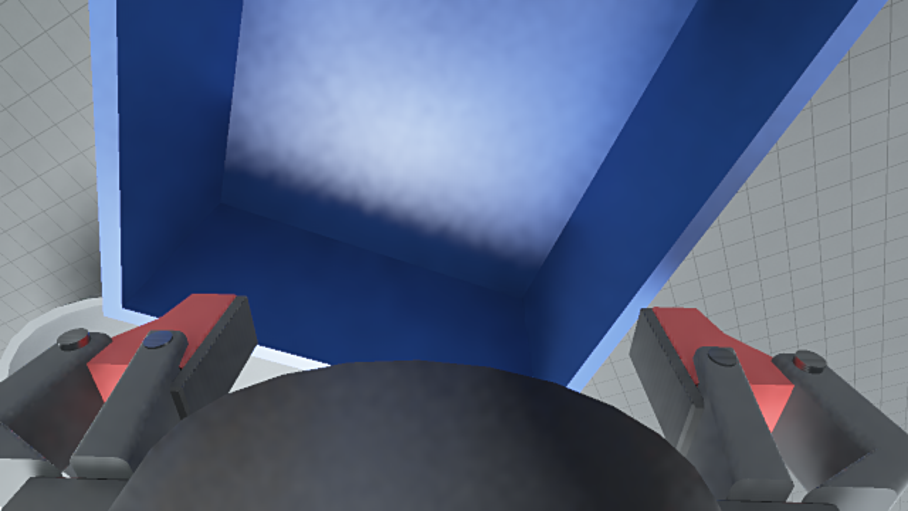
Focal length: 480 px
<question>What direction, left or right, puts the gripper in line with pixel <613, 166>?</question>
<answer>Right.</answer>
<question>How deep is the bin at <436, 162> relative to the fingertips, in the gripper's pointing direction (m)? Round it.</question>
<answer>0.07 m.</answer>
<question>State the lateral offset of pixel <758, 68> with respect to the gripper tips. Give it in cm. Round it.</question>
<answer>6 cm to the right.</answer>
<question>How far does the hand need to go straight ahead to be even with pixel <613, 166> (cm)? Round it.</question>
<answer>6 cm.</answer>
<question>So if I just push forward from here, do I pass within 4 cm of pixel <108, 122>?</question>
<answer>No.</answer>
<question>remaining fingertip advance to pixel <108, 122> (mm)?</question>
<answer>10 mm.</answer>
